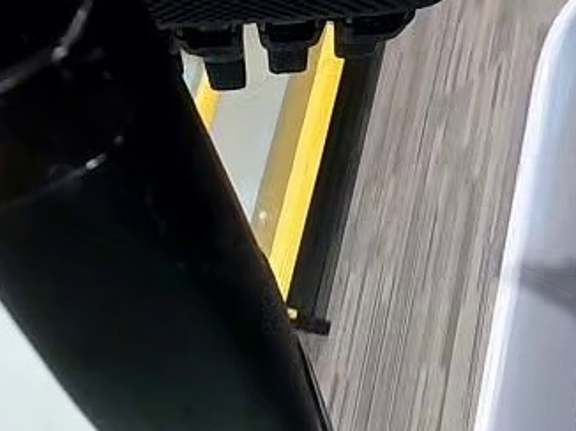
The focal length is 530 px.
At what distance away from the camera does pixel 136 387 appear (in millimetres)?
69

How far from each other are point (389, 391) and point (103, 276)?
1313 millimetres

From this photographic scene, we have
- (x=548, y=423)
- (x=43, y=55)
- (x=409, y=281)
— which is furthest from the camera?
(x=409, y=281)

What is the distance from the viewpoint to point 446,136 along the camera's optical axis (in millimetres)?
1396

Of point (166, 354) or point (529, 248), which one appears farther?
point (529, 248)

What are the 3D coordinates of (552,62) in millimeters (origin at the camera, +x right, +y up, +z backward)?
(193, 114, -417)

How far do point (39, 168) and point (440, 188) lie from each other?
53.43 inches

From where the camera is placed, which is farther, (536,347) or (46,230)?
(536,347)

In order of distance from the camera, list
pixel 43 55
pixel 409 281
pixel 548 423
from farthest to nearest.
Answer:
pixel 409 281 → pixel 548 423 → pixel 43 55

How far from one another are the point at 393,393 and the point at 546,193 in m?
0.97

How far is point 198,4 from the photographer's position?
7.4 centimetres

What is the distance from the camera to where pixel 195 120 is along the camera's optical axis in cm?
6.3

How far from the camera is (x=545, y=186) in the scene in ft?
1.32

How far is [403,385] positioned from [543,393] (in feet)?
2.99

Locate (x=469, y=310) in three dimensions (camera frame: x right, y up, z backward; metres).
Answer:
(0.359, -0.187, -1.122)

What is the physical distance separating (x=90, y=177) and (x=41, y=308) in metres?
0.02

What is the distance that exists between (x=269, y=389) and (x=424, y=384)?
1.18 metres

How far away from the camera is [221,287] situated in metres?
0.07

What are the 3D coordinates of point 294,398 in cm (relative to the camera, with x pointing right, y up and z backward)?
(0.1, -2.8, -8.2)

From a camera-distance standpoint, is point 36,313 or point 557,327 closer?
point 36,313

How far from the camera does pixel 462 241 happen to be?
1207 millimetres

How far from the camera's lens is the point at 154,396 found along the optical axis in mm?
70

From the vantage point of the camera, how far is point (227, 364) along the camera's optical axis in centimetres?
7.1
